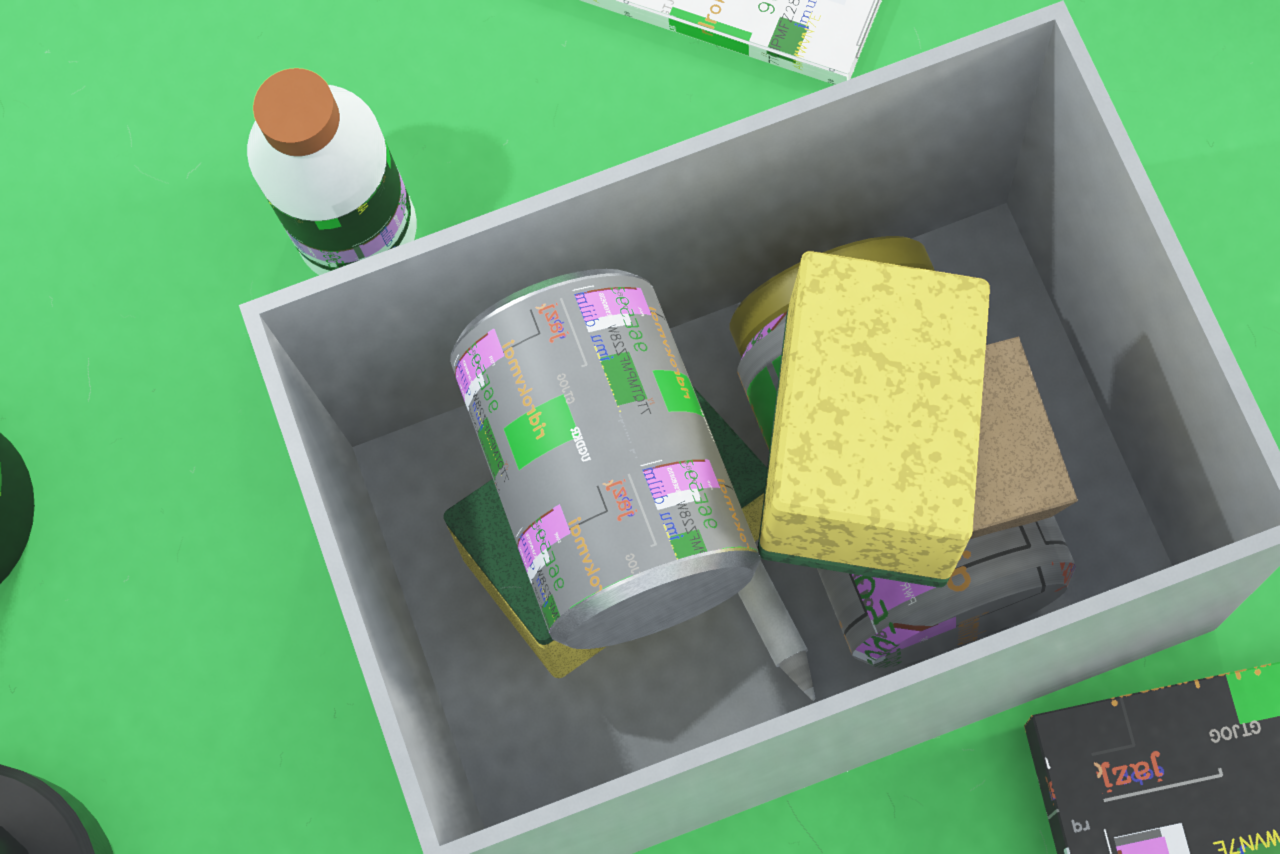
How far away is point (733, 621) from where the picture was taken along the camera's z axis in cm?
86.3

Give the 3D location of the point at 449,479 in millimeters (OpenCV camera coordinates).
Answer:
(-78, 21, 886)

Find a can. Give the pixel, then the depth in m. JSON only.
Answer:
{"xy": [602, 458], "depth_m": 0.694}

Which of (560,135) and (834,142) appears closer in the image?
(834,142)

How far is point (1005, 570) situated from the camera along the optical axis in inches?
30.44

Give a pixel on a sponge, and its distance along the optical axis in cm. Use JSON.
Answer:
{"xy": [876, 421], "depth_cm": 70.6}

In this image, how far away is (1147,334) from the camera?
77.5cm

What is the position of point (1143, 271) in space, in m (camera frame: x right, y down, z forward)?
(0.174, -0.054, 0.752)

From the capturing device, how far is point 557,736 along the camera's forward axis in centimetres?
85.4

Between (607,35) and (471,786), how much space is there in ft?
1.072

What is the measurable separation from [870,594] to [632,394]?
0.139 metres

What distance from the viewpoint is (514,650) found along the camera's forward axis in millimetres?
865

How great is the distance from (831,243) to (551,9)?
174 mm

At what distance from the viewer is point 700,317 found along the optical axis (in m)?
0.899

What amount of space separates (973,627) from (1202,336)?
15.8cm

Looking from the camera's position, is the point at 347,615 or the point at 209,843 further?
the point at 209,843

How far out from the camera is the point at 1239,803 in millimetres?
806

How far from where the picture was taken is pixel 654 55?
937mm

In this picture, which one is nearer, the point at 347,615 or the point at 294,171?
the point at 347,615
